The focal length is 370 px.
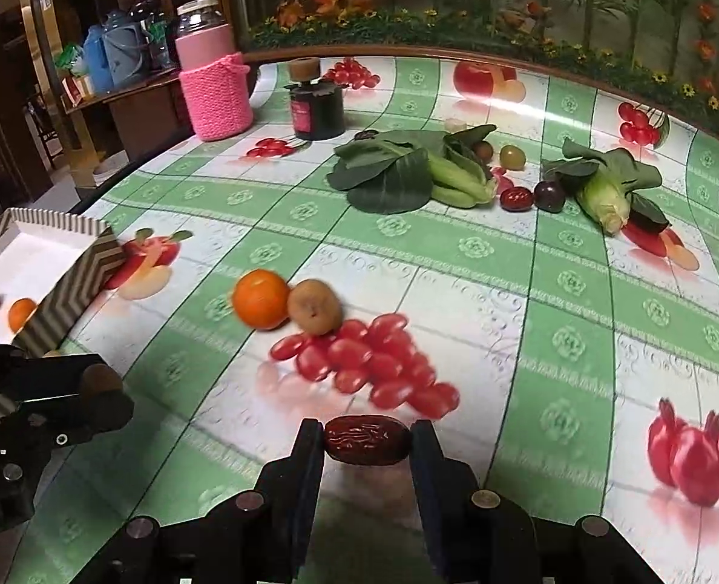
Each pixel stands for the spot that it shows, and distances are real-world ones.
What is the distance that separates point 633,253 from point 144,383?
348mm

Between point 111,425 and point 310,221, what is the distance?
0.189 meters

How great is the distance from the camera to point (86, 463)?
0.458ft

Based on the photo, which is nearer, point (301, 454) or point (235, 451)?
point (301, 454)

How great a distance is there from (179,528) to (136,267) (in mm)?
235

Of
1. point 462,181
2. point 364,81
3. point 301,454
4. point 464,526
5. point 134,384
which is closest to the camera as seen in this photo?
point 464,526

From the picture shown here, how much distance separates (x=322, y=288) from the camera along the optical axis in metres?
0.181

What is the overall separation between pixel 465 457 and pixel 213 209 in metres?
0.265

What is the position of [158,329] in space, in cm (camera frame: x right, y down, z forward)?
(-12.2, 2.0, 20.2)

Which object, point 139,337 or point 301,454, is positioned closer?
point 301,454

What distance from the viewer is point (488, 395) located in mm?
161

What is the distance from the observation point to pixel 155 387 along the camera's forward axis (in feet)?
0.570

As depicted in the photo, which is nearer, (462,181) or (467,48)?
(462,181)

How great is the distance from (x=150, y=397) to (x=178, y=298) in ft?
0.238

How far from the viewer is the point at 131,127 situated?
1.284 m

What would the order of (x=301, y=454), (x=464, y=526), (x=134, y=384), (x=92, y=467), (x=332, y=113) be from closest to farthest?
(x=464, y=526) < (x=301, y=454) < (x=92, y=467) < (x=134, y=384) < (x=332, y=113)

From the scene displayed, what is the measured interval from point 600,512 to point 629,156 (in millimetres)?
306

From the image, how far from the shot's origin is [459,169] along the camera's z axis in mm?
258

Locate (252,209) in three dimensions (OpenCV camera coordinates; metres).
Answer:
(-0.086, -0.068, 0.286)

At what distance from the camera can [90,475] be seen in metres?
0.135

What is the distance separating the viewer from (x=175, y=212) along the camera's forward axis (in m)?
0.298

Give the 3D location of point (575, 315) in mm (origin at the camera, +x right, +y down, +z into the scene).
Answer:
(127, 11, 193)

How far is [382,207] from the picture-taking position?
0.269 metres
